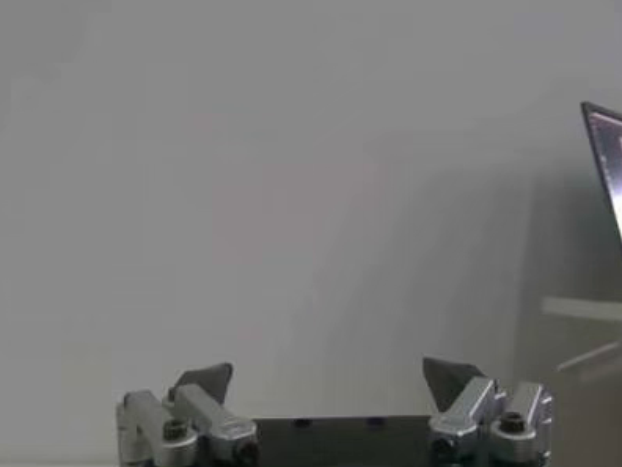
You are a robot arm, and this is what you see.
Prompt: Find the depth of pixel 417,115. Tell me briefly.
Response: That's 61.0 cm.

Prompt: Depth difference? pixel 495,315 vs. pixel 225,279. Tell me briefly.
Response: My estimate is 9.3 cm.

Prompt: So how far away from us is pixel 270,408 in this picture? Tell me briefly.
Response: Approximately 54.3 cm.

Prompt: What depth would a depth sensor at the camera report for pixel 398,154? Tell me briefly.
Response: I'd say 60.0 cm.

